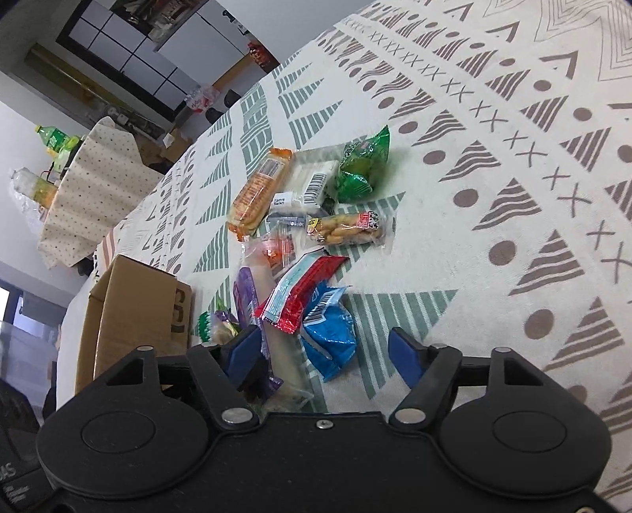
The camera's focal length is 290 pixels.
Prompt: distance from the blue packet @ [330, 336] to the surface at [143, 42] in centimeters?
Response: 327.4 cm

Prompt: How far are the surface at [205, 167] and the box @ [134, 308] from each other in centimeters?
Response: 29.8 cm

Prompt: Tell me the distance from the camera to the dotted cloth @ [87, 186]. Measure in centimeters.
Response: 66.8 cm

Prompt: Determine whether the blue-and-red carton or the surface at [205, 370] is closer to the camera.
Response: I'd need a view that shows the blue-and-red carton, and this one doesn't.

